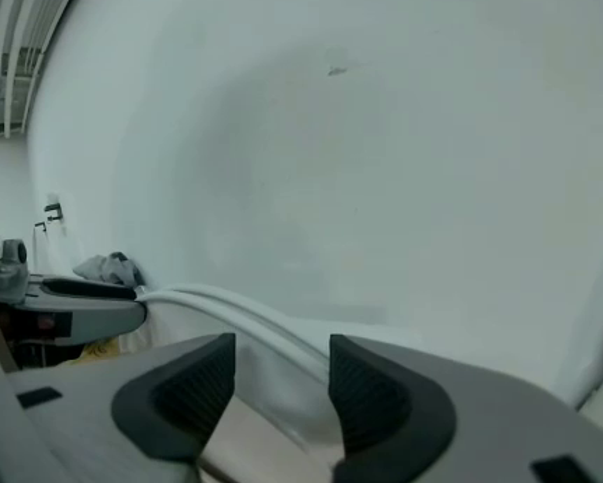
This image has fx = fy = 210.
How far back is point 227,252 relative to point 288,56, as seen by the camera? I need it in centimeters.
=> about 13.7 cm
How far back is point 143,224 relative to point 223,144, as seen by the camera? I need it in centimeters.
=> about 14.5 cm
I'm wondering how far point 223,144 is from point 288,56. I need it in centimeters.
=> about 18.9 cm
